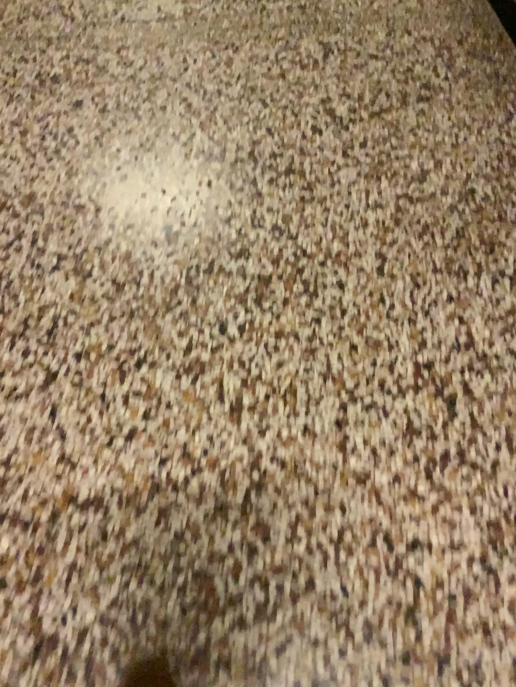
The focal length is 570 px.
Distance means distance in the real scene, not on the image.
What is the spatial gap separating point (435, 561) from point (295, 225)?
83cm

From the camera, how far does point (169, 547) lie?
1046 mm

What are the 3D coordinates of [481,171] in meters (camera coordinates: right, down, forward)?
(0.62, -0.46, 1.59)

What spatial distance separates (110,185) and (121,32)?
2.25 feet

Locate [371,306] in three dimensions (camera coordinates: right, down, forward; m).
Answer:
(0.27, -0.07, 1.34)

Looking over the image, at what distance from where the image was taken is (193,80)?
1.74 meters

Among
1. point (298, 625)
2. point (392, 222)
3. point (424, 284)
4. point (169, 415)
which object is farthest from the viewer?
point (392, 222)

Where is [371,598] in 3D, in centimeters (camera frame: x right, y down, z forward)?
(20, 47, 102)

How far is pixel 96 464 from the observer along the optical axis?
1.12 m

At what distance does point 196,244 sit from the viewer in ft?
4.61

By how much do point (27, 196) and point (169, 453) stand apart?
0.80 metres

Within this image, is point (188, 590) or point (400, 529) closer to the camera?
point (188, 590)

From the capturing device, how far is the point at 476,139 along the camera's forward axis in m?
1.65

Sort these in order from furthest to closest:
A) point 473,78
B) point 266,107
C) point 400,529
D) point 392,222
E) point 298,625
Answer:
point 473,78, point 266,107, point 392,222, point 400,529, point 298,625

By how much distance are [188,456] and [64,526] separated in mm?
259

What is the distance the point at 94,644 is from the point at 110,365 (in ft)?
1.75

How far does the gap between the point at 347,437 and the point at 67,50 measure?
4.84 ft

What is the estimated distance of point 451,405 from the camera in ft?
3.99

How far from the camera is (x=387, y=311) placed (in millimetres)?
1330

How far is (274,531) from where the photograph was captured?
1.07 metres

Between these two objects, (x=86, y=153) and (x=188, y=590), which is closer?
(x=188, y=590)

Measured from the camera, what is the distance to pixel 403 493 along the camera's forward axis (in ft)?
3.66

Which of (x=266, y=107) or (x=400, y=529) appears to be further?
(x=266, y=107)
